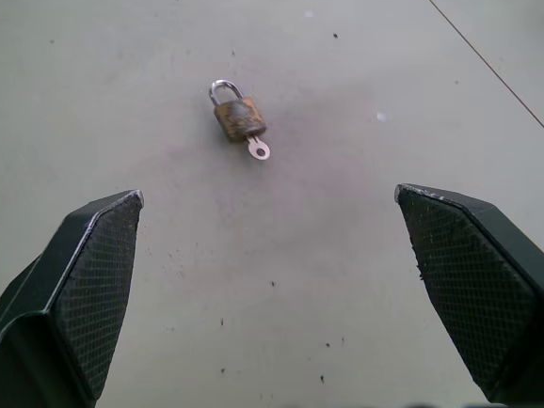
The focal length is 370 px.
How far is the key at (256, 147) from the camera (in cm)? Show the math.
True size: about 1.6 cm
Edges: (248, 139), (267, 158)
Apparent size = sqrt((267 - 248)^2 + (158 - 139)^2) = 27 px
Distance = focal length * true size / apparent size = 370 * 1.6 / 27 = 21.9 cm
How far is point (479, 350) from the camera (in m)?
0.069
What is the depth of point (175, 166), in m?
0.213
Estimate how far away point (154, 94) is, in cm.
23.3
